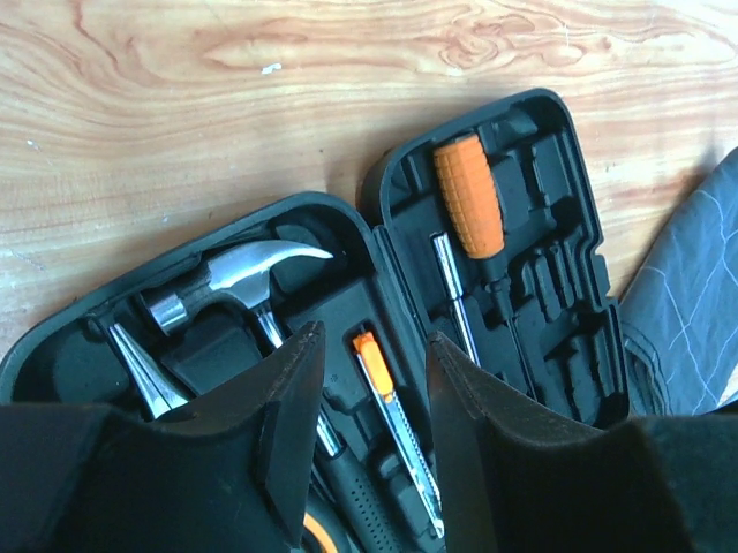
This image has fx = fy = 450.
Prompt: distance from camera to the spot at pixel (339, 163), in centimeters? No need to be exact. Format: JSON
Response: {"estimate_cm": 22}

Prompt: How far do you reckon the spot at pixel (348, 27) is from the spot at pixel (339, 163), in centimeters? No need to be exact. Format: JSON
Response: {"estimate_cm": 6}

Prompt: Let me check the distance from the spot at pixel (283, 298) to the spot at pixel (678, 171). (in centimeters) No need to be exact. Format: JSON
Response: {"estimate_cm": 39}

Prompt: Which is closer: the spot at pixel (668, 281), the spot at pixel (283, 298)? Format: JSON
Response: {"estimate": "spot at pixel (283, 298)"}

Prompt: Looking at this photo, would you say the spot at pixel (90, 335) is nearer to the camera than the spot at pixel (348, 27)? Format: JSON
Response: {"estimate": true}

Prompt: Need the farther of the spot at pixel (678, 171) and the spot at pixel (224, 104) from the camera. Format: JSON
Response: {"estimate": "spot at pixel (678, 171)"}

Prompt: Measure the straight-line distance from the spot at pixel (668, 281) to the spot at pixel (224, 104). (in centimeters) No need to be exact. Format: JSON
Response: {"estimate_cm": 36}

